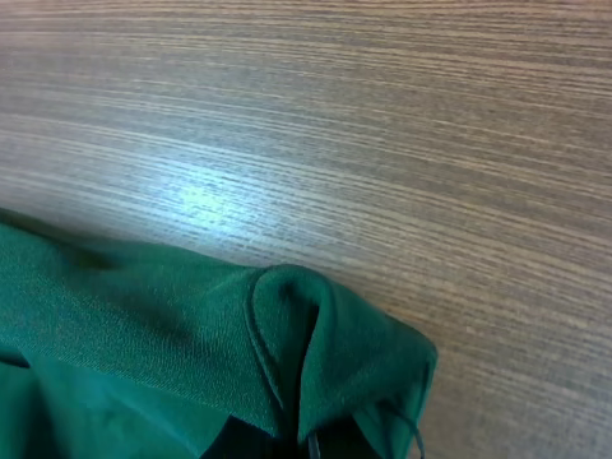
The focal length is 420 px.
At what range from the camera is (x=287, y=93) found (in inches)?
8.65

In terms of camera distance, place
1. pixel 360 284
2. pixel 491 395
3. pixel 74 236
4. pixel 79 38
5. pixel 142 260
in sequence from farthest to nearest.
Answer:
pixel 79 38
pixel 74 236
pixel 142 260
pixel 360 284
pixel 491 395

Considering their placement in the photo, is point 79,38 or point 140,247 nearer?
point 140,247

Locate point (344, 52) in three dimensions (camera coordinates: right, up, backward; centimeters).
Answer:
(2.0, 9.0, -21.1)

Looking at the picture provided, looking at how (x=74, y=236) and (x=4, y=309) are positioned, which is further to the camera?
(x=74, y=236)

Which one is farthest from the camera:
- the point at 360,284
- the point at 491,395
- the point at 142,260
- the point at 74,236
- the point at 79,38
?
the point at 79,38

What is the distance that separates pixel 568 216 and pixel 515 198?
20 mm

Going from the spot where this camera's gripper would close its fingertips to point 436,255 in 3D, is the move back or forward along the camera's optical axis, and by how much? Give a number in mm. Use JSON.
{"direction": "forward", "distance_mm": 88}

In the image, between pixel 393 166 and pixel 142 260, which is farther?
pixel 142 260

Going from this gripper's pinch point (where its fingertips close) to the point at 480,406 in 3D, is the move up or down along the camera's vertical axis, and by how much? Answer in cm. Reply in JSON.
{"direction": "down", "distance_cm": 3.8}

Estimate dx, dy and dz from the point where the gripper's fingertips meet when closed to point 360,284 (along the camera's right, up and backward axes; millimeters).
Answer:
(27, 9, -98)

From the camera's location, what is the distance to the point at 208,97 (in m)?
0.24

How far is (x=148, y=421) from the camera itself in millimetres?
233

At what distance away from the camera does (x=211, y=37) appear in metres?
0.24

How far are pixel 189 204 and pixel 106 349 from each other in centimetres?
8.8

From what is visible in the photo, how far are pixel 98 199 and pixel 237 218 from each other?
10.4 centimetres

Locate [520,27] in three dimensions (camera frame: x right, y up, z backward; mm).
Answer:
(94, 89, -181)

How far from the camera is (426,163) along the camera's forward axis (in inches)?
7.45

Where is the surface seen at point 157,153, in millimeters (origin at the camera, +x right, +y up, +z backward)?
(-89, 46, -247)

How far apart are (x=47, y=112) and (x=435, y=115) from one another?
0.26m

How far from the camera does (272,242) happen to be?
0.21m

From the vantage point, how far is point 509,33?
0.18 metres

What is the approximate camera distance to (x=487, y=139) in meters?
0.18

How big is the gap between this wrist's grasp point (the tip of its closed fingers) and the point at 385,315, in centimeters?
9.5

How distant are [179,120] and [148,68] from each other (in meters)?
0.05

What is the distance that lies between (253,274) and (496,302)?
11.1cm

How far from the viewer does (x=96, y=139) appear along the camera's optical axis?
268mm
